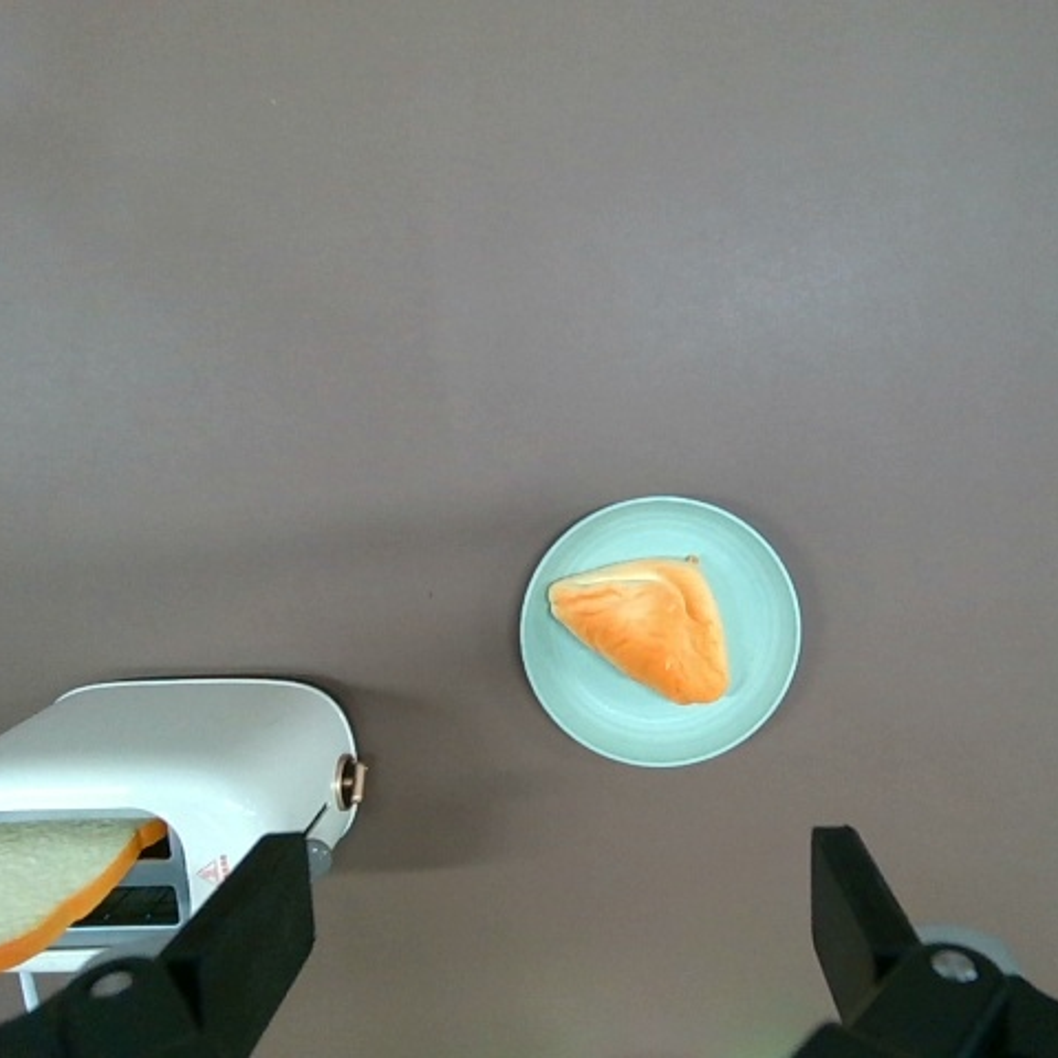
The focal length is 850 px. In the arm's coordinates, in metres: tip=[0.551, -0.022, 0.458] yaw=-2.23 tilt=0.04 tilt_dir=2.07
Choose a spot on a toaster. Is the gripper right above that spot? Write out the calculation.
Toaster: at (150, 772)
Going straight down, the gripper lands at: (622, 501)
Error right in the image ≈ -0.272 m
Error up in the image ≈ -0.134 m
Image right, in the arm's axes = (cos(yaw), sin(yaw)) = (cos(-2.23), sin(-2.23)) = (-0.612, -0.790)
Image up, in the arm's axes = (-sin(yaw), cos(yaw)) = (0.790, -0.612)
Move = error right × image right + error up × image up = -0.272 × (-0.612, -0.790) + (-0.134) × (0.790, -0.612) = (0.061, 0.297) m
Goal = tip + move = (0.551, -0.022) + (0.061, 0.297) = (0.612, 0.275) m
Distance to move = √(0.061² + 0.297²) = 0.303 m
Lined up (within 0.02 m)? 0.303 ≥ 0.02, so no
